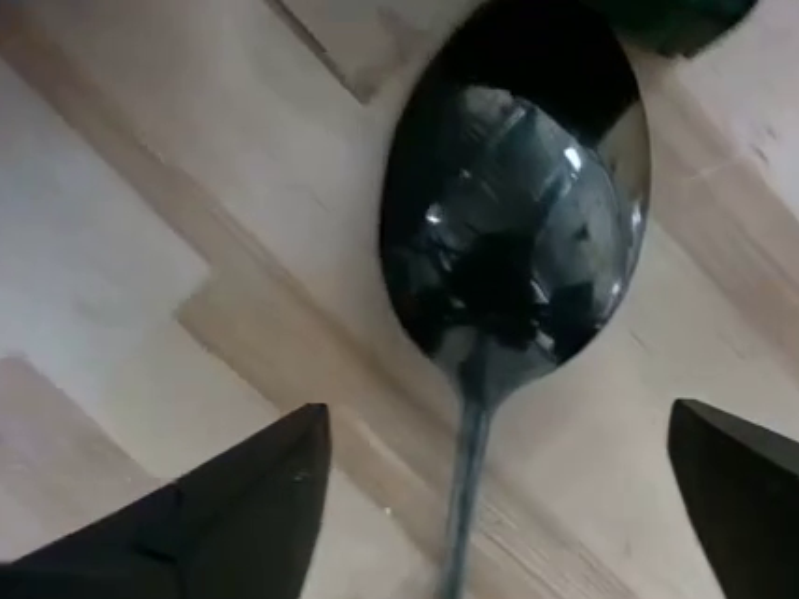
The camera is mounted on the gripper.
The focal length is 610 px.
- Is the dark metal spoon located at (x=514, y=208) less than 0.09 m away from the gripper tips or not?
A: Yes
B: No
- A
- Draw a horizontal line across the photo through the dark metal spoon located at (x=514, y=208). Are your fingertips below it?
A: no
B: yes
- B
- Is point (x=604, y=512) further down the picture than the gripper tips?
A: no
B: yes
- B
